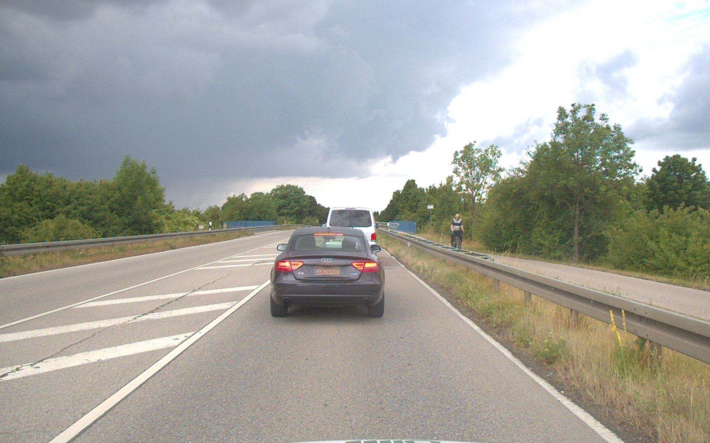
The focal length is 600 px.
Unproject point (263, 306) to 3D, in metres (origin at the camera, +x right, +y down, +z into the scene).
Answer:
(-1.66, 1.45, 10.86)

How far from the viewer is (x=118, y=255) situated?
23.4 m

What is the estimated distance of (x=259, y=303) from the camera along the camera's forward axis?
1114 cm

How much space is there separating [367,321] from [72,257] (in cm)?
1538

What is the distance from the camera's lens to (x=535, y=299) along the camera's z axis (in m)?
9.54

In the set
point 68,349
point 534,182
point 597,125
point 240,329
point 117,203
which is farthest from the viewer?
point 117,203

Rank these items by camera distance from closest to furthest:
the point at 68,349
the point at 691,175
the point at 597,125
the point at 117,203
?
the point at 68,349 < the point at 597,125 < the point at 117,203 < the point at 691,175

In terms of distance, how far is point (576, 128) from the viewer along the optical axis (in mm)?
22583

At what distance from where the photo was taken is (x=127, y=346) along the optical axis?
7255mm

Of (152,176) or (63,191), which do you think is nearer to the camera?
(63,191)

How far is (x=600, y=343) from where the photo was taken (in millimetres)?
6410

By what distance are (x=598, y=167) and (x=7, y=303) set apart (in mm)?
19033

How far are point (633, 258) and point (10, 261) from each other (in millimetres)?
19147

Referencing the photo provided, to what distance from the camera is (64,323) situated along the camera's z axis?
28.9 feet

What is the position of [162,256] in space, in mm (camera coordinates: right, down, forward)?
(-7904, 1388, 24738)

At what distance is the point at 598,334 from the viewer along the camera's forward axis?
6.86 metres

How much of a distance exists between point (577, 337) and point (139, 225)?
35799 millimetres

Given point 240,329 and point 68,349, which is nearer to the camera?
point 68,349

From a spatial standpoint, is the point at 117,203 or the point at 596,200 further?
the point at 117,203

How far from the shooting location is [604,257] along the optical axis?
20.7 meters

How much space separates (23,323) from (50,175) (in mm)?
32341

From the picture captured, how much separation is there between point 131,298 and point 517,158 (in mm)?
20722

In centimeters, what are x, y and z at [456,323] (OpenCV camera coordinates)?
(153, 146, 905)
